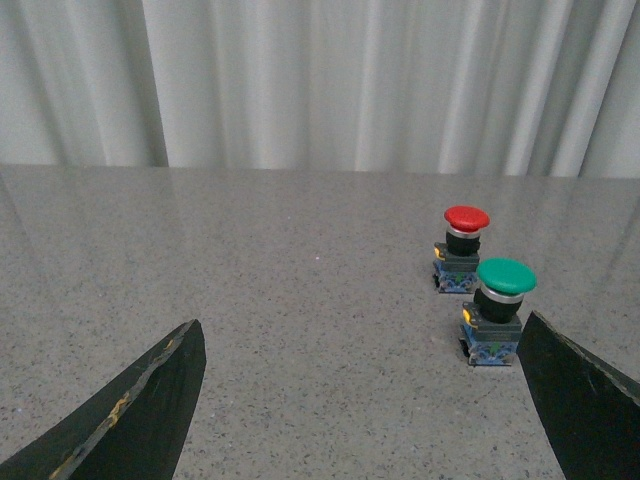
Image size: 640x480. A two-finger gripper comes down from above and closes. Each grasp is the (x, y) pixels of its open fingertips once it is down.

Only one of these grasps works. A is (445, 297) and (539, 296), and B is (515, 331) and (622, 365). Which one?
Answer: A

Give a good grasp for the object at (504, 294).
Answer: [[455, 293], [543, 319]]

